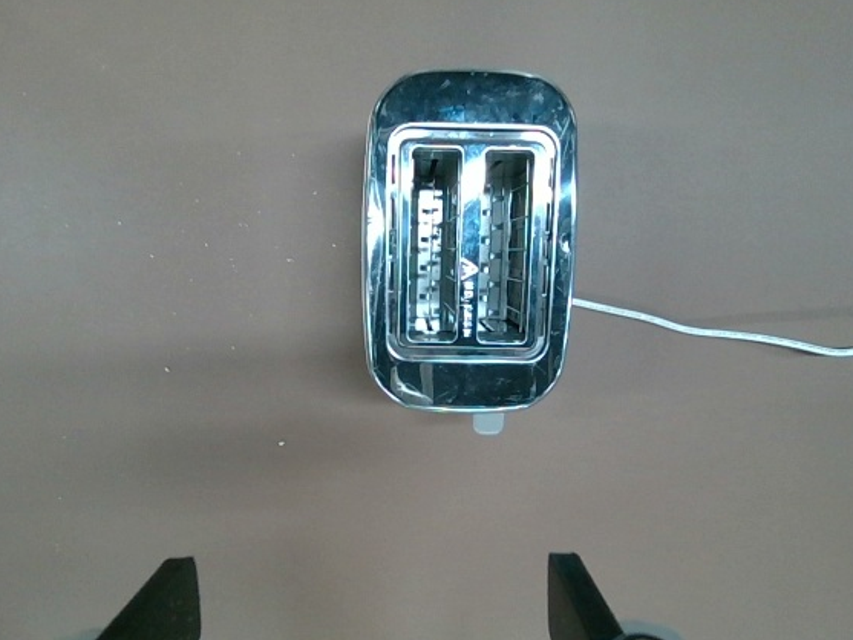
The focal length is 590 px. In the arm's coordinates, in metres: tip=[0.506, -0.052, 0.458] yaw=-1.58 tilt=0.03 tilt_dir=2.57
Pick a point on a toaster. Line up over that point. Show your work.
Toaster: at (470, 241)
Spot straight below the gripper: (400, 376)
Gap right in the image ≈ 0.053 m
Gap up in the image ≈ 0.098 m
Image right, in the arm's axes = (cos(yaw), sin(yaw)) = (cos(-1.58), sin(-1.58)) = (-0.009, -1.000)
Image up, in the arm's axes = (-sin(yaw), cos(yaw)) = (1.000, -0.009)
Move = gap right × image right + gap up × image up = 0.053 × (-0.009, -1.000) + 0.098 × (1.000, -0.009) = (0.098, -0.054) m
New position = tip + move = (0.506, -0.052) + (0.098, -0.054) = (0.604, -0.106) m
Distance to move = √(0.098² + (-0.054)²) = 0.112 m
Lined up before the move (within 0.02 m)? 0.112 ≥ 0.02, so no
